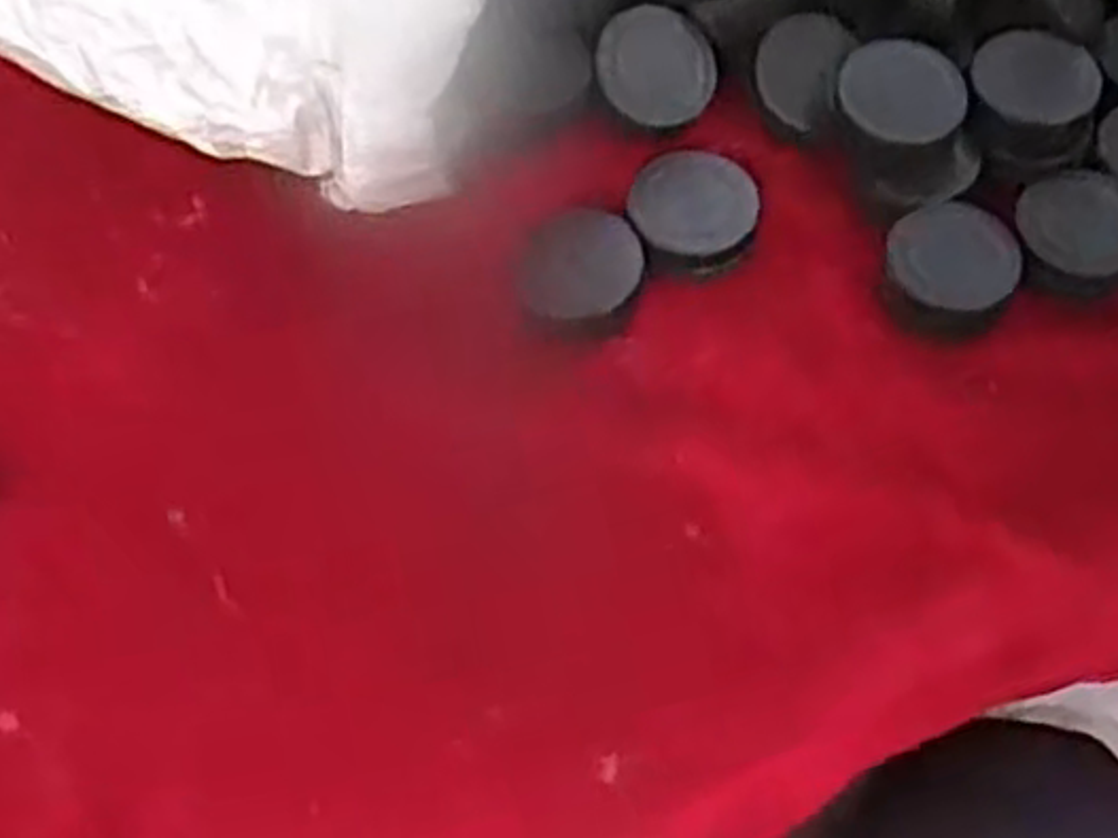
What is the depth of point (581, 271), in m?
0.322
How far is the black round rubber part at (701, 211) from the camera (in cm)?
33.6
